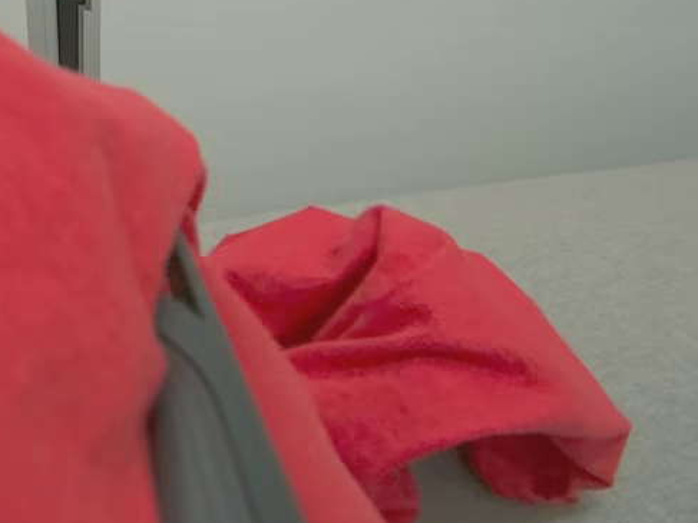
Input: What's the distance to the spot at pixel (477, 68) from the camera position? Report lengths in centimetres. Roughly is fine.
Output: 96 cm.
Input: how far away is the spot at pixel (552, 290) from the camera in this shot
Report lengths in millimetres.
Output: 464 mm.
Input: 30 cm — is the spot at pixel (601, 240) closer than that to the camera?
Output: No.
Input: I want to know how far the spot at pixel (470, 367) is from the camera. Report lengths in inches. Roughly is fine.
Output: 10 in.
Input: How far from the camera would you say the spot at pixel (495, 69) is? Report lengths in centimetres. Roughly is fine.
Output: 98 cm.
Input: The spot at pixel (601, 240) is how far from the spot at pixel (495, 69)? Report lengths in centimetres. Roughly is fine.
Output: 50 cm.
